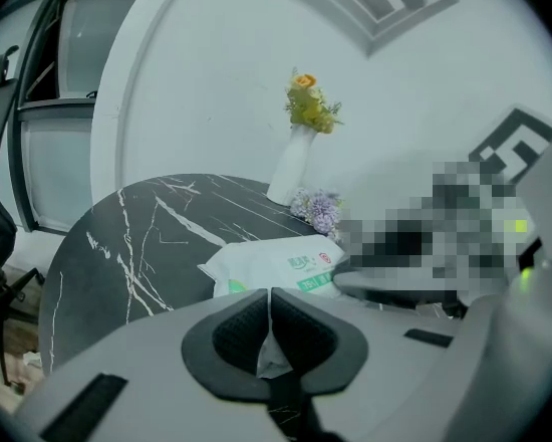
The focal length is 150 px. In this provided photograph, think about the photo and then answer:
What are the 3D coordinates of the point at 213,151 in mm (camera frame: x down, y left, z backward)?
(-269, 239, -522)

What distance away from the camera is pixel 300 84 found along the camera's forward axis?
27.0cm

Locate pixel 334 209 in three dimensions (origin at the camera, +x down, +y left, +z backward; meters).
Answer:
(-0.028, -0.141, -0.351)

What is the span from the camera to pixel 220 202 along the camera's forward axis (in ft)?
1.085

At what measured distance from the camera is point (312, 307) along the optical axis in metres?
0.076

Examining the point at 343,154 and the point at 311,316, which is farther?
the point at 343,154

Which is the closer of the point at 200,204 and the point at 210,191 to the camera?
the point at 200,204

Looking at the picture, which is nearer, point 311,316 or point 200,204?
point 311,316

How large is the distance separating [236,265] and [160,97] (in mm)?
613

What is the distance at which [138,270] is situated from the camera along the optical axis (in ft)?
0.385

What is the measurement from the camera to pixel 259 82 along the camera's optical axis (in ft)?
1.488

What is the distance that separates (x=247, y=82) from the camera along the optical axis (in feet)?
1.437

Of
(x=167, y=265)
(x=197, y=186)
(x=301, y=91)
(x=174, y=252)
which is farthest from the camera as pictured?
(x=197, y=186)

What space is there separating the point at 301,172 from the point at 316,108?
0.594 feet

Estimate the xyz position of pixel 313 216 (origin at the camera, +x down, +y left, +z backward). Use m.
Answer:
(-0.011, -0.093, -0.370)

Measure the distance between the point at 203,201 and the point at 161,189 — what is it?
10.7 cm

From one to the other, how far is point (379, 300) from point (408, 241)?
0.053m

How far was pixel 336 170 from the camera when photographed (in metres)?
0.750

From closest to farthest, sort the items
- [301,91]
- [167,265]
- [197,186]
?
[167,265] → [301,91] → [197,186]

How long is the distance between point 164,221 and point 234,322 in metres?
0.206

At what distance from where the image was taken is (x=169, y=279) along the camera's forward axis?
0.419ft

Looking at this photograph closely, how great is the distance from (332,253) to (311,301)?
0.325 feet

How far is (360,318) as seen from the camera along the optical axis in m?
0.061
